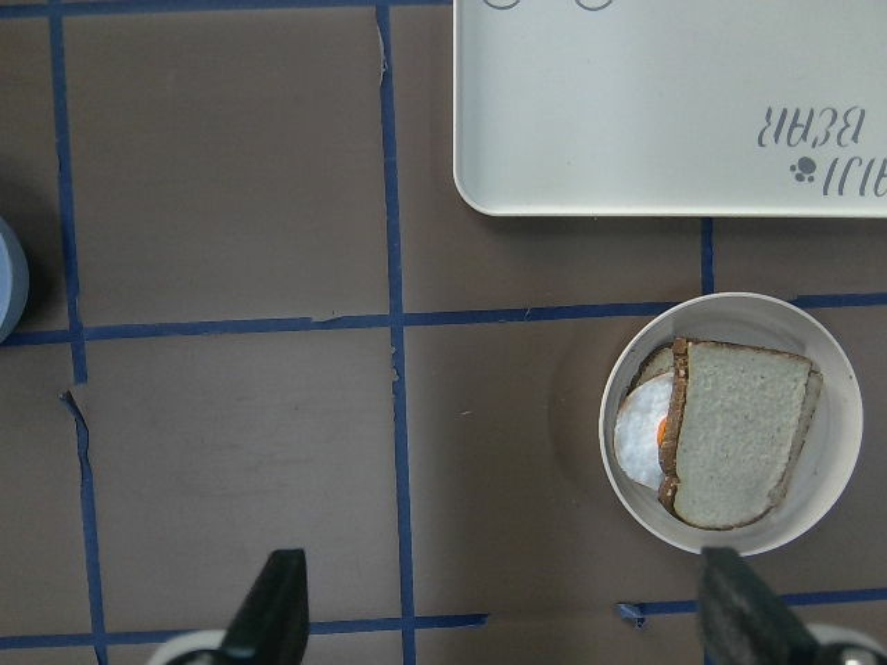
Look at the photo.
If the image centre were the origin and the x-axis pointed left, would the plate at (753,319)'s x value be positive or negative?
Negative.
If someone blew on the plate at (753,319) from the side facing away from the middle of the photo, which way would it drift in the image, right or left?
Left.
